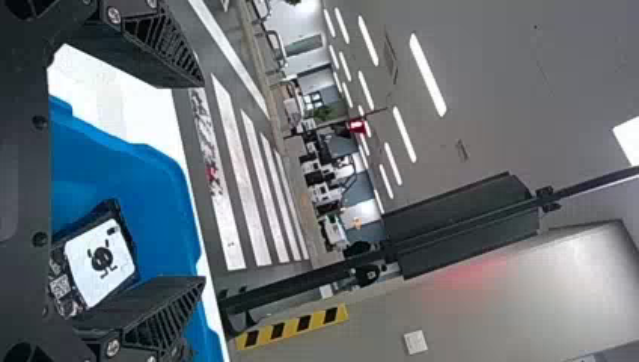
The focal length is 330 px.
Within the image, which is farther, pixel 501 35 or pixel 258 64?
pixel 258 64

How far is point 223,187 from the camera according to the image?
9.748ft

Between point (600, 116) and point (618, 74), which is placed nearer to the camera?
point (618, 74)

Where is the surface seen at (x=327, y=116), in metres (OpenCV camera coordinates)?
(0.082, -1.621, 8.481)

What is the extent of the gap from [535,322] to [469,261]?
51.4 cm

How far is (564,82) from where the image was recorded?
7.398ft

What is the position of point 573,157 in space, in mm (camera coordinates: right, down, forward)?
(1842, -162, 2401)

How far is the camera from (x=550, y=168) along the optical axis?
268.1cm

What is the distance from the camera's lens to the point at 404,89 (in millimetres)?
5838

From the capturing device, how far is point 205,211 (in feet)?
8.016

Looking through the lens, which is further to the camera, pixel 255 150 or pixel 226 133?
pixel 255 150

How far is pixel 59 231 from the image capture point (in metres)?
0.284

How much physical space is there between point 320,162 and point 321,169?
21.9cm

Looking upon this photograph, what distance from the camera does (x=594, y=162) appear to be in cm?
221.6

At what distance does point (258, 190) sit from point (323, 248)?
3672 mm

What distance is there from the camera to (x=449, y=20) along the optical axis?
3538 mm

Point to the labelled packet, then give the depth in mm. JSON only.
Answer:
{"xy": [98, 260], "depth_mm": 275}

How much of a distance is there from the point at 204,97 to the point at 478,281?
112.99 inches
